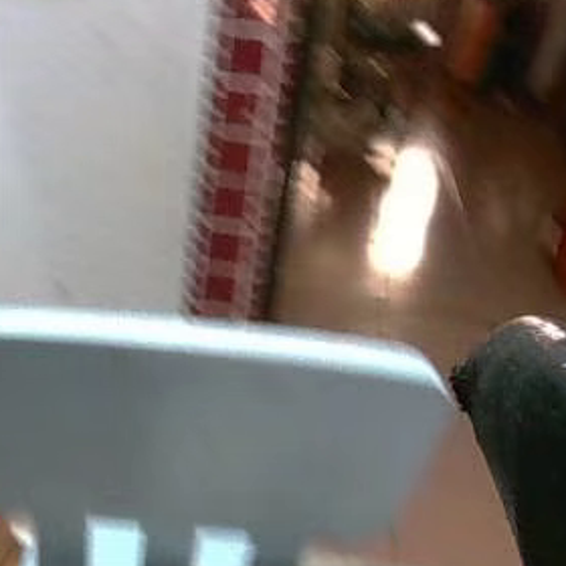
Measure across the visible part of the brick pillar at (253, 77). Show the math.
True span ≈ 7.5 cm
Endpoints: (213, 74), (288, 81)
Apparent span = √((288 - 213)² + (81 - 74)²) = 75 px
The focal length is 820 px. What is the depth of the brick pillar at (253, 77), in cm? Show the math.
Depth = focal length × true span / apparent span = 820 × 7.5 / 75 = 82.0 cm
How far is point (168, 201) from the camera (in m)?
0.899
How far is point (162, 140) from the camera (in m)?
0.871
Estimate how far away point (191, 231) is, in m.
0.904
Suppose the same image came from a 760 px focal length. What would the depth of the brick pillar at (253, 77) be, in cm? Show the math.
Depth = focal length × true span / apparent span = 760 × 7.5 / 75 = 76.0 cm
